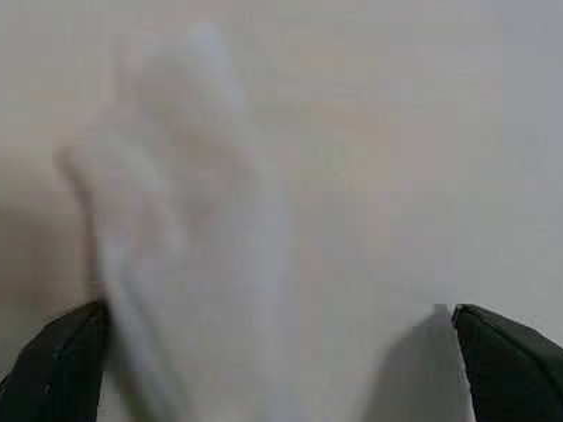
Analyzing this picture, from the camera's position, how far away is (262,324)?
96 millimetres

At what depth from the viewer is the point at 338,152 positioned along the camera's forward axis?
11.5 centimetres

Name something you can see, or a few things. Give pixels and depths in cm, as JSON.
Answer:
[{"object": "crumpled white tissue", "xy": [190, 301], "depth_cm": 9.3}]

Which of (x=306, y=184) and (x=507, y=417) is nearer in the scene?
(x=507, y=417)

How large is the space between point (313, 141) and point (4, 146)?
0.058 meters

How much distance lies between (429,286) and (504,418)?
0.031 meters

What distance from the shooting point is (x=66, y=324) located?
0.084 meters

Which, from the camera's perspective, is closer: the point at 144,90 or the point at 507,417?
the point at 507,417

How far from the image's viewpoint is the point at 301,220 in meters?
0.110

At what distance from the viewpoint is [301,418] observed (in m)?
0.093

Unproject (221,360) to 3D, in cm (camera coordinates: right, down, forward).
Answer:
(-1.0, 2.4, 9.2)

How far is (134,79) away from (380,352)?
6.9 cm

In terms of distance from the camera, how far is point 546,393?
0.263 feet

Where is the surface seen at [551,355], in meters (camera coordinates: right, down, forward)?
(0.039, 0.021, 0.086)

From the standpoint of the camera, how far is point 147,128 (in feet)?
0.362

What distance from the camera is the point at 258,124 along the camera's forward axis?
111 millimetres

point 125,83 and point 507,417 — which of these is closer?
point 507,417

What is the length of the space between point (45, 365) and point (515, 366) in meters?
0.068
